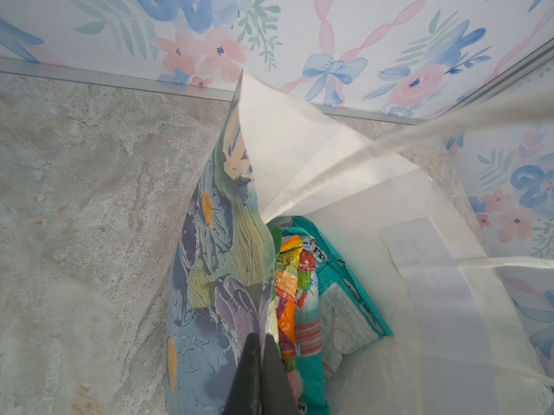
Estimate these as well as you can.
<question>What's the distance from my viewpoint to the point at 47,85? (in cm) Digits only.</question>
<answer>31</answer>
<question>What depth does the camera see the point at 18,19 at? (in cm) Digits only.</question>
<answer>28</answer>
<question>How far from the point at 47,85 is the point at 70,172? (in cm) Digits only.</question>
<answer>13</answer>
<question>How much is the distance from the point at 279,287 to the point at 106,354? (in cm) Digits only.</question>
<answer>22</answer>
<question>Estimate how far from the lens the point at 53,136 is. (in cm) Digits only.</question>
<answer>29</answer>
